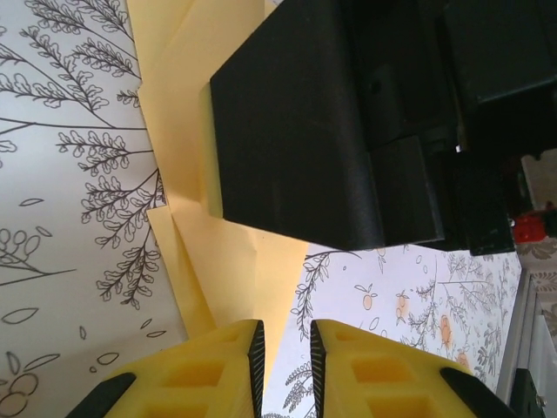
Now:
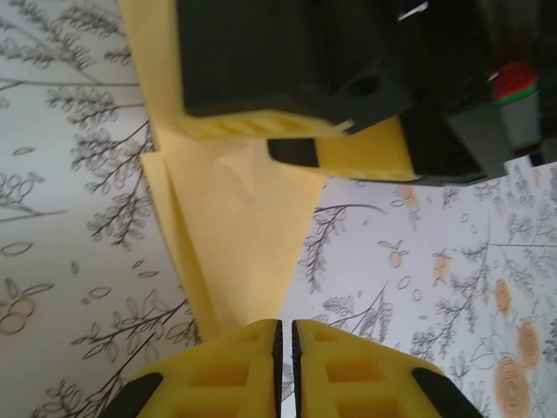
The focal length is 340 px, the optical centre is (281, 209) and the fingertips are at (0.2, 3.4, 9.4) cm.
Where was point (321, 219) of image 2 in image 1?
[309, 267]
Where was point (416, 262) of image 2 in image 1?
[383, 303]
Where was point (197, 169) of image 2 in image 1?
[203, 225]
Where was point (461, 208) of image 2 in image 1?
[416, 250]
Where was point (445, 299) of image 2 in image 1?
[404, 336]
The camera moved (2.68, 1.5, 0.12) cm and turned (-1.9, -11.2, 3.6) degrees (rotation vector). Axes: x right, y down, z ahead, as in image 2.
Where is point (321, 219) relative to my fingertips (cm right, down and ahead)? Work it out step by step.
In image 1: (309, 267)
Lens distortion: small
With the camera's turn undone = (309, 267) rotated by (1.9, 11.2, -3.6) degrees = (381, 253)
Parallax in x = 381 - 321 = 60 px
Pixels from centre = 381 - 281 = 100 px
Depth = (focal length * move right - pixels from centre * move ahead) / parallax = (340 * 2.68 - 100 * 0.12) / 60 = (911.2 - 12) / 60 = 899.2 / 60 = 15.0 cm
Right of the camera = (x - centre x) * depth / focal length = (321 - 281) * 15.0 / 340 = 1.8 cm
Down from the camera = (y - centre y) * depth / focal length = (219 - 209) * 15.0 / 340 = 0.4 cm
Offset = (right, down, depth) - fingertips = (1.8, 0.4, 15.0) - (0.2, 3.4, 9.4) = (1.6, -3.0, 5.6) cm
Is that point where the fingertips would close? no
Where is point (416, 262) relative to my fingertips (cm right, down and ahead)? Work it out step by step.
In image 1: (383, 303)
Lens distortion: small
With the camera's turn undone = (383, 303) rotated by (1.9, 11.2, -3.6) degrees = (466, 289)
Parallax in x = 466 - 416 = 50 px
Pixels from centre = 466 - 281 = 185 px
Depth = (focal length * move right - pixels from centre * move ahead) / parallax = (340 * 2.68 - 185 * 0.12) / 50 = (911.2 - 22.2) / 50 = 889 / 50 = 17.8 cm
Right of the camera = (x - centre x) * depth / focal length = (416 - 281) * 17.8 / 340 = 7.1 cm
Down from the camera = (y - centre y) * depth / focal length = (262 - 209) * 17.8 / 340 = 2.8 cm
Offset = (right, down, depth) - fingertips = (7.1, 2.8, 17.8) - (0.2, 3.4, 9.4) = (6.9, -0.6, 8.4) cm
Is that point where the fingertips would close? no
